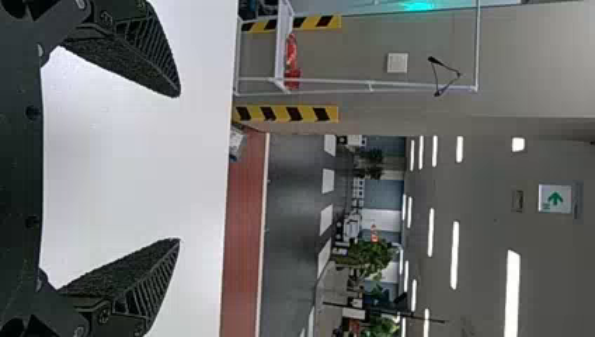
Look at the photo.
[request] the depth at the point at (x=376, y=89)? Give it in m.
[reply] 1.94 metres
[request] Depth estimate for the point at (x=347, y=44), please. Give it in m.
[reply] 2.04 metres
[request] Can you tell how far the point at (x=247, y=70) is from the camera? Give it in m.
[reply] 2.19 metres
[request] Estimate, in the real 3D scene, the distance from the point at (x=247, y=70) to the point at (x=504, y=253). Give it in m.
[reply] 3.84 metres
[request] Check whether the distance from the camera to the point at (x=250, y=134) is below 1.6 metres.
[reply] No
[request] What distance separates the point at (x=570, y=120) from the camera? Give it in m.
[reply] 1.75 metres
